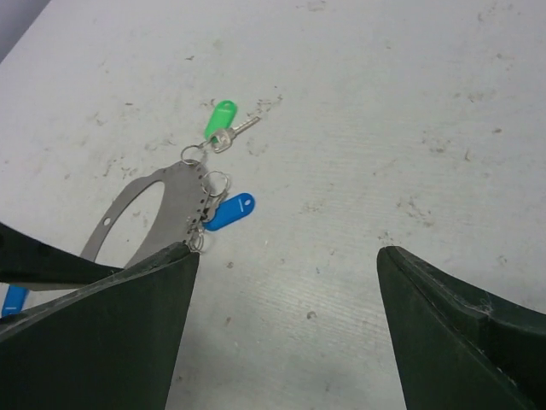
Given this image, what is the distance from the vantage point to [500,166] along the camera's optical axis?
0.795 feet

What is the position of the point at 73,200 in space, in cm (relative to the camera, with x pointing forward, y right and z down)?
(40.9, -21.4, -0.5)

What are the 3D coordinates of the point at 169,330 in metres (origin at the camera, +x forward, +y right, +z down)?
(0.123, -0.034, 0.041)

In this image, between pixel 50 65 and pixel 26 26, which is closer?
pixel 50 65

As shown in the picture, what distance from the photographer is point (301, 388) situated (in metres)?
0.228

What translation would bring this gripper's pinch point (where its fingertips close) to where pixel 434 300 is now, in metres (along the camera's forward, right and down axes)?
(-0.060, 0.035, 0.006)

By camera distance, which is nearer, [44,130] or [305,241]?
[305,241]

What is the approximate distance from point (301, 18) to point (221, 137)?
6.62 inches

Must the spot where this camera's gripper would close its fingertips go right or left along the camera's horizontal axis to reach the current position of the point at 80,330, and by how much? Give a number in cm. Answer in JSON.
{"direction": "left", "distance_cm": 4.2}

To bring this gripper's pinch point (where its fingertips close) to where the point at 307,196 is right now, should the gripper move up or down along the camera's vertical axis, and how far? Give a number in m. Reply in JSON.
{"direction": "up", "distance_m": 0.025}

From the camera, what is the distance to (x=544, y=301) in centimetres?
19.7

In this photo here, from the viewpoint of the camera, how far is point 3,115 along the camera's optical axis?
22.63 inches

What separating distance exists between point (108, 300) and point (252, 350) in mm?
183

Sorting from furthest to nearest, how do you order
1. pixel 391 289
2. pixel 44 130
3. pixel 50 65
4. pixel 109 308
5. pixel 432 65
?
pixel 50 65 > pixel 44 130 > pixel 432 65 > pixel 391 289 > pixel 109 308

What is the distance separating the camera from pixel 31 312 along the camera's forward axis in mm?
82

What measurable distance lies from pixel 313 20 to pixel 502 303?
38.0 centimetres

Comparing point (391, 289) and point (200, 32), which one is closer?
point (391, 289)

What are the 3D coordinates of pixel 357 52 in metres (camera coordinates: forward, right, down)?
(0.345, 0.080, -0.144)

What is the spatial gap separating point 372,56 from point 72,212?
1.122ft

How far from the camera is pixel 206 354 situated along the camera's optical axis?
0.868 feet

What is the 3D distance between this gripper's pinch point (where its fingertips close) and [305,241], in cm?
12.7

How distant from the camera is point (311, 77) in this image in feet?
1.161

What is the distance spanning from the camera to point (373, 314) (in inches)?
9.10

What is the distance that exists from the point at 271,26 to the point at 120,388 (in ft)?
1.346

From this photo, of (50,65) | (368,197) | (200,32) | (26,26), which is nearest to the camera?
(368,197)

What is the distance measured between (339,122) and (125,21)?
0.425m

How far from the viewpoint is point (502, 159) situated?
0.244 metres
